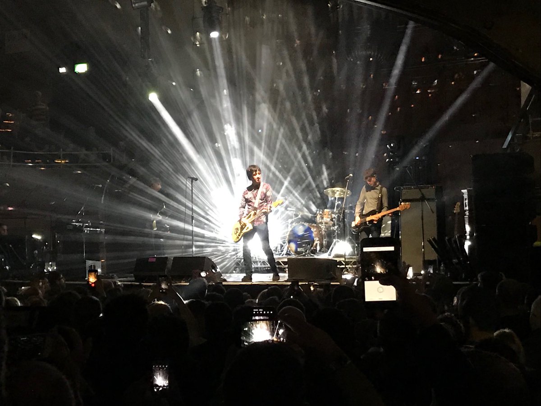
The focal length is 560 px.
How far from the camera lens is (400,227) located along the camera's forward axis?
11.8m

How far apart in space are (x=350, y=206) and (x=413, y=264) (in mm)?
2982

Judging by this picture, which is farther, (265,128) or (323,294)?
(265,128)

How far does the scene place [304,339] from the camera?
5.30 feet

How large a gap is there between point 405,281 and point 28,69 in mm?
16954

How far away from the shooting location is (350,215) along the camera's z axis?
14258 millimetres

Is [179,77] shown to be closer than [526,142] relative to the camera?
No

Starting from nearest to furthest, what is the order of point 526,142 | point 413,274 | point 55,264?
point 526,142
point 413,274
point 55,264

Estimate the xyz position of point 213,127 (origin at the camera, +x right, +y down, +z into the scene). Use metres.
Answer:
(-1.77, -2.33, 17.23)

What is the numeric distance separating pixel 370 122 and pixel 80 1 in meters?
8.69

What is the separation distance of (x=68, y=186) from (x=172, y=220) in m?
3.60

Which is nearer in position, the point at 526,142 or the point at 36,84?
the point at 526,142

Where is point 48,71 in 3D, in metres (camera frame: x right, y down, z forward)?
(-6.75, -4.00, 16.95)

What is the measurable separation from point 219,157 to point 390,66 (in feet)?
18.8

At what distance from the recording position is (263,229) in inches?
369

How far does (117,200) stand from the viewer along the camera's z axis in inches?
567

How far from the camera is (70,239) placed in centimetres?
1345

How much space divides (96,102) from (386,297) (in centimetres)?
1597

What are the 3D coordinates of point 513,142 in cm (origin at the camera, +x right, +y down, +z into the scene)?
(345, -86, 793)

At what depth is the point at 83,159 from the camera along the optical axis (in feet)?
51.8

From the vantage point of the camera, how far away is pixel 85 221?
14.1 m

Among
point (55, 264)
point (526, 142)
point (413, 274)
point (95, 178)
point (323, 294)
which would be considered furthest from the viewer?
point (95, 178)

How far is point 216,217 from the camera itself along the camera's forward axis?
15.7m
